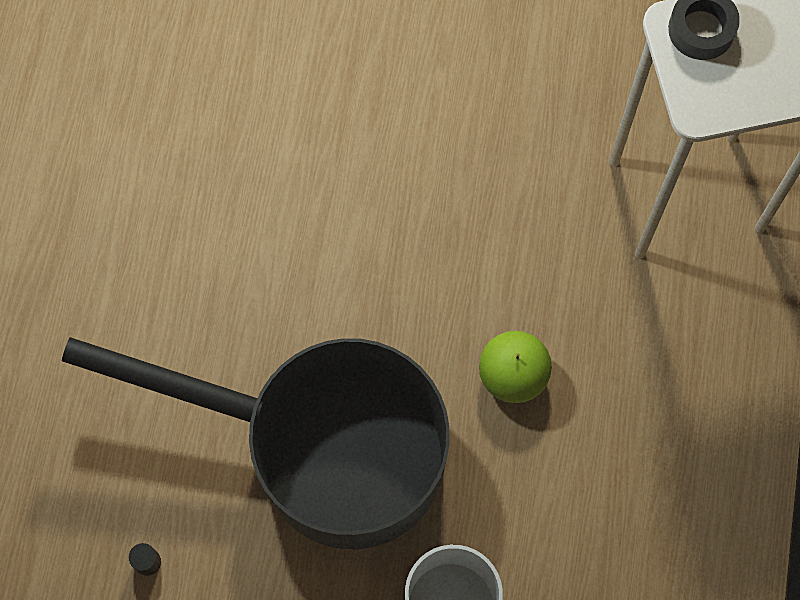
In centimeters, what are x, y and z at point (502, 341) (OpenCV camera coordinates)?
(9.1, 3.7, 144.1)

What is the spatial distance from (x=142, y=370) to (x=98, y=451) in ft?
0.439

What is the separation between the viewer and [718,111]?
124.0 centimetres

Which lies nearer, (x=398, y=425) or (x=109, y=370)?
(x=109, y=370)

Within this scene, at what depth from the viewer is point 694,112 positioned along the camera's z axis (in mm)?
1240

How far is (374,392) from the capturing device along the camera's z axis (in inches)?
58.22

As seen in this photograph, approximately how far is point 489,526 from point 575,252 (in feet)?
0.890

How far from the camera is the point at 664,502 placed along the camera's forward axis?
145.1 centimetres

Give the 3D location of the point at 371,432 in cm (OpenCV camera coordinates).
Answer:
(-2.6, 12.0, 146.8)

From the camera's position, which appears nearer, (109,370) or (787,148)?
(109,370)

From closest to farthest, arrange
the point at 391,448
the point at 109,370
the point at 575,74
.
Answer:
the point at 109,370, the point at 391,448, the point at 575,74

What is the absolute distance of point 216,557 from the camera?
4.719ft

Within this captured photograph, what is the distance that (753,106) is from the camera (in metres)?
1.241

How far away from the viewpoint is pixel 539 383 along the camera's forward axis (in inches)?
56.59

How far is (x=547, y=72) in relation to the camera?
157.8 cm

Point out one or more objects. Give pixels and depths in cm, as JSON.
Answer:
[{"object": "cap", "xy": [144, 559], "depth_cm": 140.6}, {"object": "pot", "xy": [325, 434], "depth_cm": 146.7}]

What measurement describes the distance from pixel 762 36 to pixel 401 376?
0.436 metres

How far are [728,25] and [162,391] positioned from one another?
553mm
